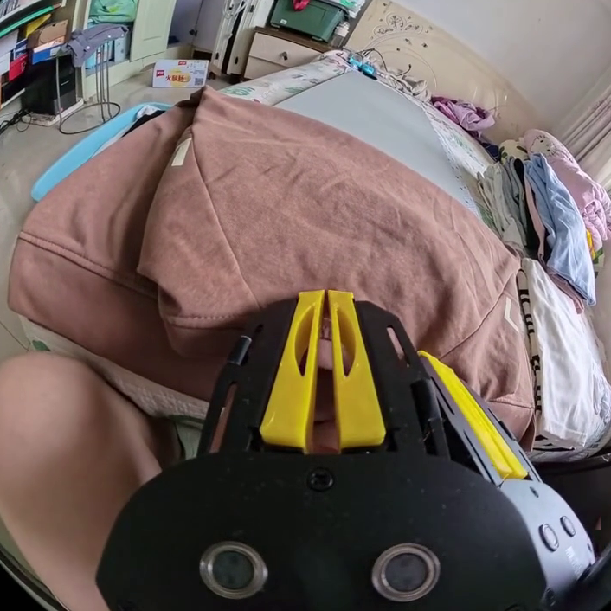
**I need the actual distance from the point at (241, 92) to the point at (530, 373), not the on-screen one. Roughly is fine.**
0.82 m

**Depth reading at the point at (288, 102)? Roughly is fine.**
0.40 m

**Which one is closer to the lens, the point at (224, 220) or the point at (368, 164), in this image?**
The point at (224, 220)

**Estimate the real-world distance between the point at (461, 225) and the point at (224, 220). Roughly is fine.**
0.34 m

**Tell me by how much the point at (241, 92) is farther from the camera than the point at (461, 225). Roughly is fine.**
0.09 m

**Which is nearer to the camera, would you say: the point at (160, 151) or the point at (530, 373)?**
The point at (160, 151)

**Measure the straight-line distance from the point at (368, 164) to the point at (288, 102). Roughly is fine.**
0.28 m

